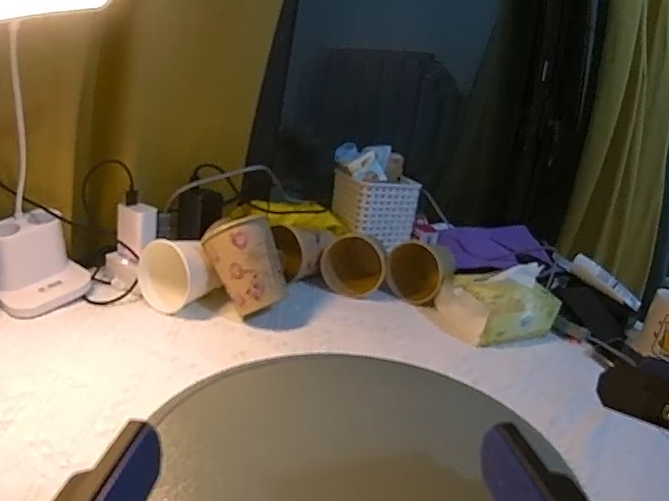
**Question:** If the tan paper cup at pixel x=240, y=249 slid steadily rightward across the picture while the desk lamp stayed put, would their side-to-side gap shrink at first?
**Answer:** no

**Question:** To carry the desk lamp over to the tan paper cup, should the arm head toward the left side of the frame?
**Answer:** no

